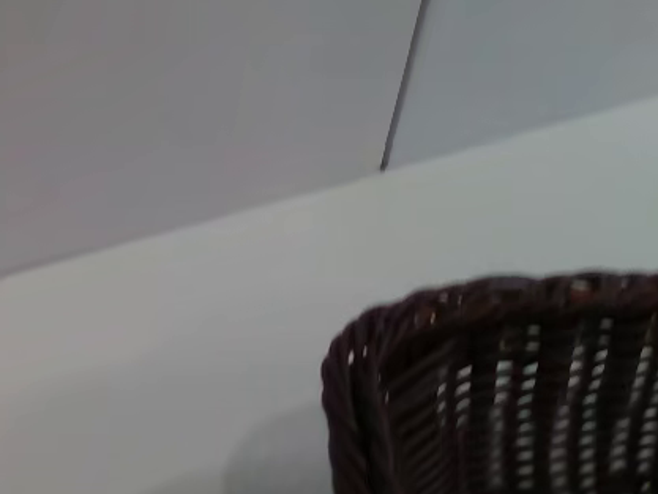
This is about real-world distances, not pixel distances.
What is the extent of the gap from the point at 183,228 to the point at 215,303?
5.0 cm

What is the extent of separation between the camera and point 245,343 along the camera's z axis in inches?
16.31

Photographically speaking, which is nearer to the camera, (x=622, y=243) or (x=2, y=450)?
(x=2, y=450)

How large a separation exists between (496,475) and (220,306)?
0.139m

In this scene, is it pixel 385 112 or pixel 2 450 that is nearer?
pixel 2 450

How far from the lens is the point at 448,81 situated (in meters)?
0.505

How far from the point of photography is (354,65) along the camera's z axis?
0.452 m

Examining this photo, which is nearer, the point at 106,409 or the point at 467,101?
the point at 106,409

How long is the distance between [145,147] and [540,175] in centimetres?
24.9

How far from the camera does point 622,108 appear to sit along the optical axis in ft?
2.085

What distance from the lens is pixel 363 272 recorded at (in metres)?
0.464

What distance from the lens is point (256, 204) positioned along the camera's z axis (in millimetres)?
482

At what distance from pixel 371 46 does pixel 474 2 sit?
6.4cm

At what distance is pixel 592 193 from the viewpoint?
1.808 ft

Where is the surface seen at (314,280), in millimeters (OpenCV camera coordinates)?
(-7, 16, 455)

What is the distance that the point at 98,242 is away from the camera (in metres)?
0.435

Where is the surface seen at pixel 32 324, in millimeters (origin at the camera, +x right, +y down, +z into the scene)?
(-125, 33, 403)

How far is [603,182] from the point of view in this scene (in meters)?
0.562

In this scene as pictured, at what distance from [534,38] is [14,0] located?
29.7 cm

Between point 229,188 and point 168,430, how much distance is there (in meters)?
0.134

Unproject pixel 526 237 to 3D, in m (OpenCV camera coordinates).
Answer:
(0.103, -0.005, 0.508)
